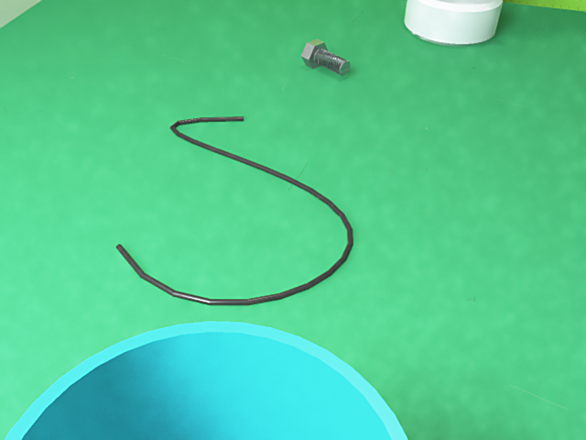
Is the bolt at <324, 59> nearer than 0.3 m to the camera or not? Return a boolean.

False

How far off is pixel <301, 17> from whoever took this picture? Tell me briefly.

Approximately 0.566 m.

From the camera, how far is pixel <508, 372>? Tell me briefly.

I'd estimate 0.271 m.

How much distance separates the camera from pixel <56, 439>? Tell me briefly.

The camera is 0.137 m from pixel <56, 439>.

